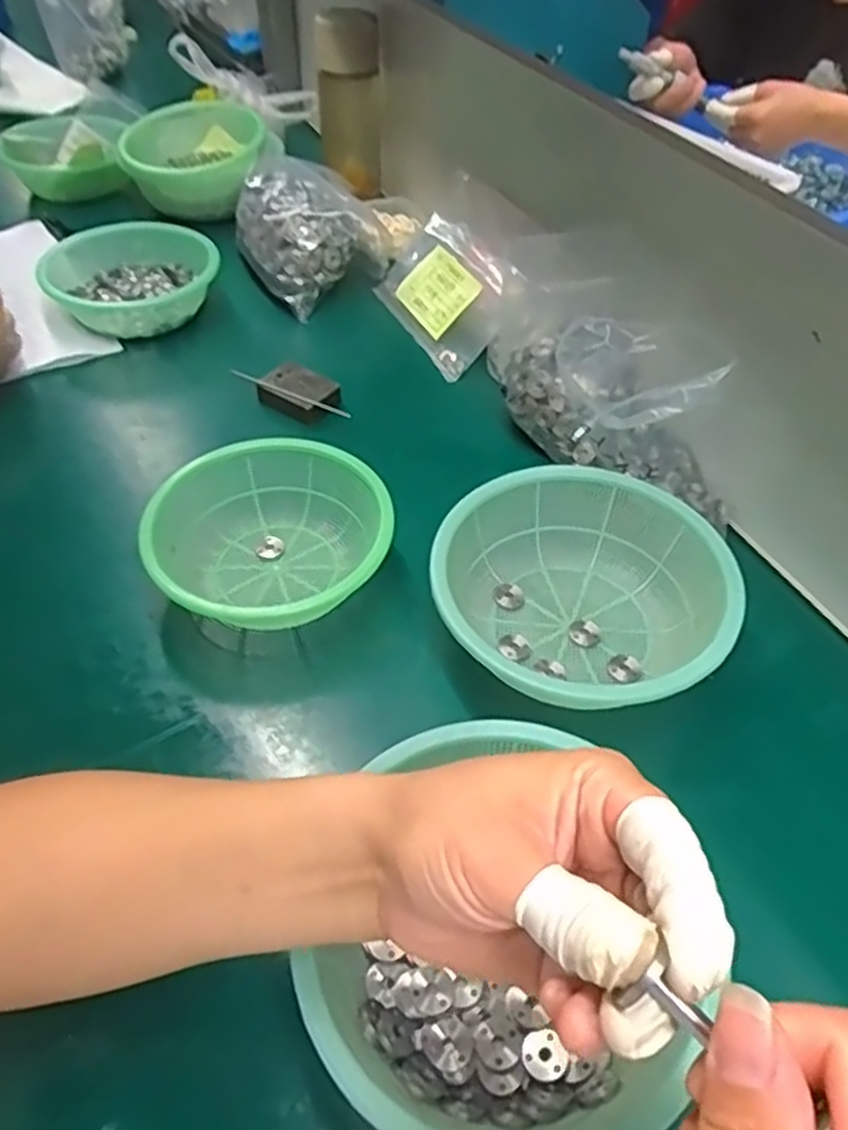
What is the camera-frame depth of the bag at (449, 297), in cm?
76.4
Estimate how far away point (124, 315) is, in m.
0.757
